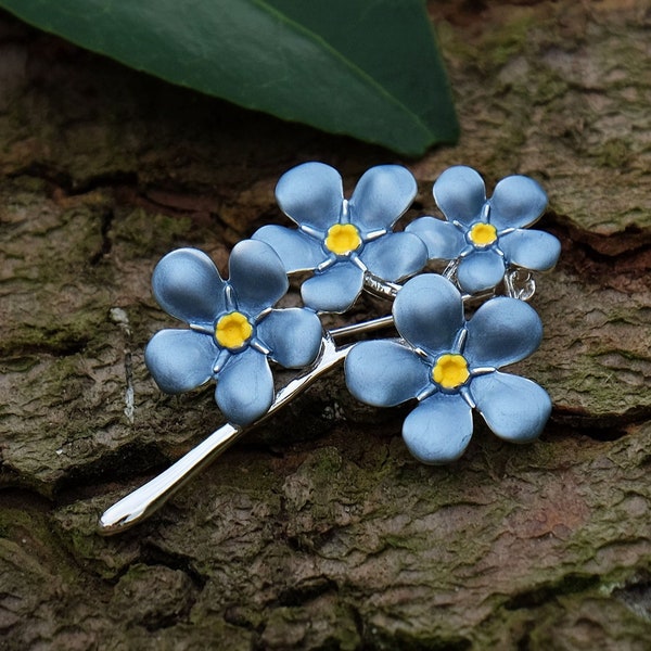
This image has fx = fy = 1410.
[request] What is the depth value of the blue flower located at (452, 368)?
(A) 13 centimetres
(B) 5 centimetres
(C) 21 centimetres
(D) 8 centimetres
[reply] (A)
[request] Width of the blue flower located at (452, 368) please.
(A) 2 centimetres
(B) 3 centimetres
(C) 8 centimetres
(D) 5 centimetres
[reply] (A)
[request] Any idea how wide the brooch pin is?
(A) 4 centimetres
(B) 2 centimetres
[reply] (A)
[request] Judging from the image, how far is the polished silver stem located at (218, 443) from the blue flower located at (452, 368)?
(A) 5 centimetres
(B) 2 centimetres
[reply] (B)
